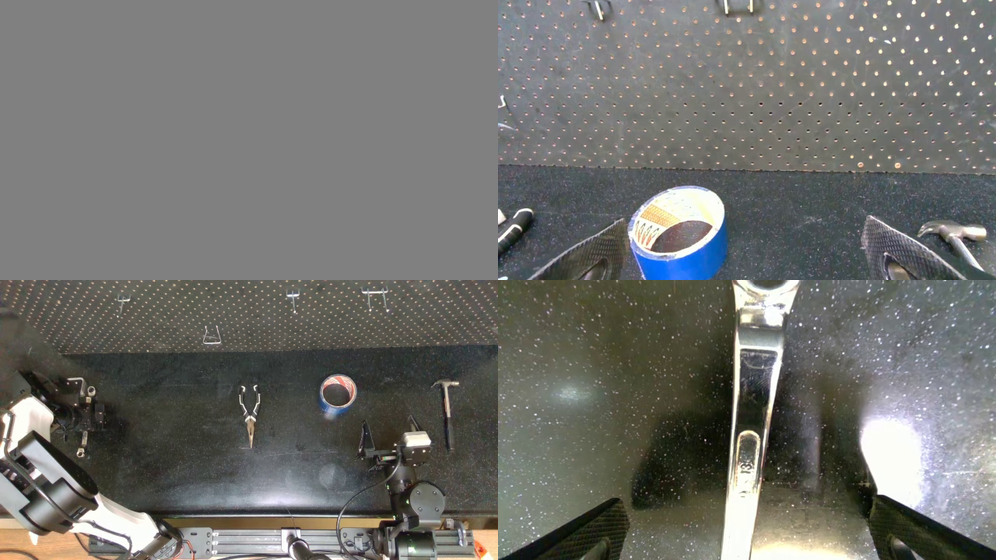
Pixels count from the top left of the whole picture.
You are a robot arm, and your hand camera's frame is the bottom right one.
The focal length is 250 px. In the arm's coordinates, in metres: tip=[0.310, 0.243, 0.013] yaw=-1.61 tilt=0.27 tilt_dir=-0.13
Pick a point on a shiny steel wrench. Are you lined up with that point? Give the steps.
Shiny steel wrench: pixel (751, 436)
Going straight down, the gripper lands at: (743, 506)
Gap right in the image ≈ 0.004 m
Gap up in the image ≈ 0.029 m
Image right, in the arm's axes = (cos(yaw), sin(yaw)) = (cos(-1.61), sin(-1.61)) = (-0.039, -0.999)
Image up, in the arm's axes = (-sin(yaw), cos(yaw)) = (0.999, -0.039)
Move = gap right × image right + gap up × image up = 0.004 × (-0.039, -0.999) + 0.029 × (0.999, -0.039) = (0.029, -0.005) m
Goal = tip + move = (0.310, 0.243) + (0.029, -0.005) = (0.339, 0.238) m
Distance to move = √(0.029² + (-0.005)²) = 0.029 m
Lined up (within 0.02 m)? 0.029 ≥ 0.02, so no
